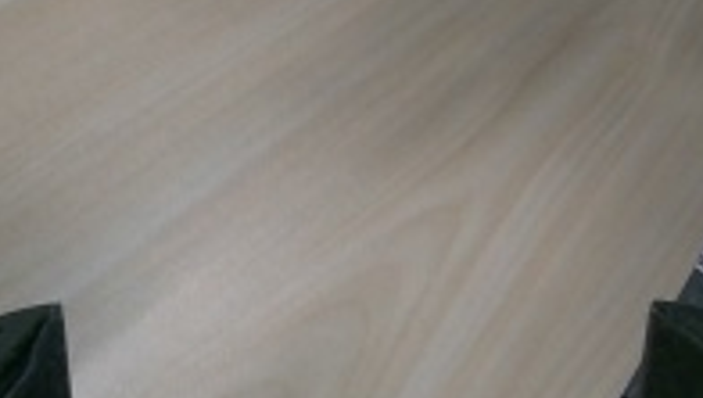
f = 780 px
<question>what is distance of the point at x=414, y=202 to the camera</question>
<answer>21.5 cm.</answer>
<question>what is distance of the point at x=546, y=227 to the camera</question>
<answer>22.6 cm.</answer>
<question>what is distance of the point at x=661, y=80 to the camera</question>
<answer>29.0 cm.</answer>
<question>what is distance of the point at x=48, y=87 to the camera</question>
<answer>19.9 cm.</answer>
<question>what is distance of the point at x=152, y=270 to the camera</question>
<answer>17.5 cm.</answer>
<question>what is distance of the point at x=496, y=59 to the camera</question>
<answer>26.8 cm.</answer>
